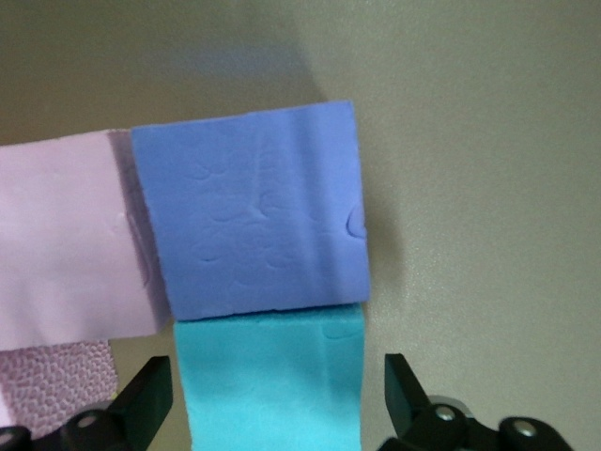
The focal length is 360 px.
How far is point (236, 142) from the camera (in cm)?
9.6
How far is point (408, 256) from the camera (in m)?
0.17
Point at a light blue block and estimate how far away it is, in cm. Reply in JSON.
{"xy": [272, 380], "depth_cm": 10.9}
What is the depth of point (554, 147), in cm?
15.2
